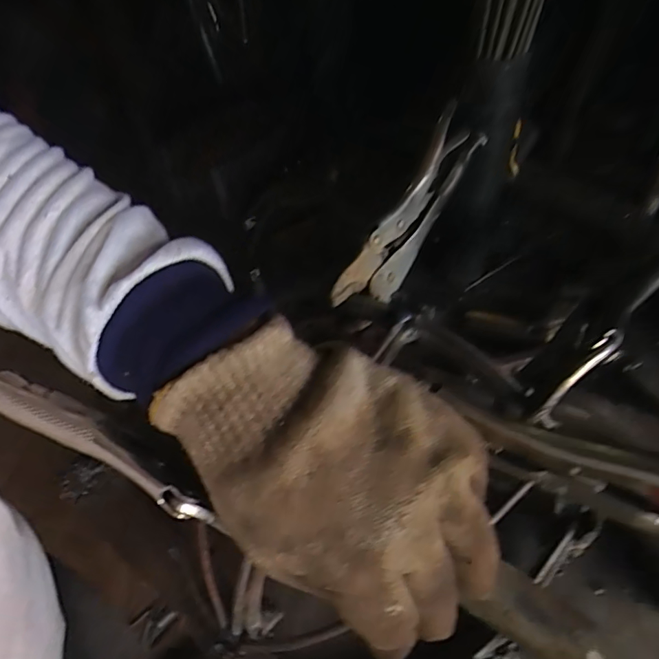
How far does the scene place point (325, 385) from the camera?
0.199 meters

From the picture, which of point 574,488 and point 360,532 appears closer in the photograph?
point 360,532

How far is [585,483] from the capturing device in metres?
0.206

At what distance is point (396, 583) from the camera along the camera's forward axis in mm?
184

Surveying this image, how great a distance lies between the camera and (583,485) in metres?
0.207

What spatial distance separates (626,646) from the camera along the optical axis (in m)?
0.265

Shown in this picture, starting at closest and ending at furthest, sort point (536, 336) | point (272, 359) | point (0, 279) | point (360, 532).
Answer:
point (360, 532)
point (272, 359)
point (0, 279)
point (536, 336)

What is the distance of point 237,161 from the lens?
1.619m

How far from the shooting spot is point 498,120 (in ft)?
1.176

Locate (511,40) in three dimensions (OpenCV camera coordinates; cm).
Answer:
(12.2, -19.4, 32.5)

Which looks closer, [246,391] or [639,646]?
[246,391]

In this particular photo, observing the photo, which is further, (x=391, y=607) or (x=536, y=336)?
(x=536, y=336)

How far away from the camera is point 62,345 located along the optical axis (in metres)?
0.215

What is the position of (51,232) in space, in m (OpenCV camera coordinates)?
(-0.126, -0.044, 0.221)

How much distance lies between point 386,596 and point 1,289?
0.705 feet

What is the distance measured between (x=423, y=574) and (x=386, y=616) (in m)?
0.021

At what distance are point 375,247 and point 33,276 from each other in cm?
18.9

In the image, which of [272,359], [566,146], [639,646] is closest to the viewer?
[272,359]

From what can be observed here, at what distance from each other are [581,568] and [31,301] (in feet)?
1.107

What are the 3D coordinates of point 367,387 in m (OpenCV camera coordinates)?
(0.016, 0.025, 0.207)

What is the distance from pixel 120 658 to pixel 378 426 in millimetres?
571

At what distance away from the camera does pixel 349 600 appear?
0.596 ft

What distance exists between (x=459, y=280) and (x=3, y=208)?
0.379m
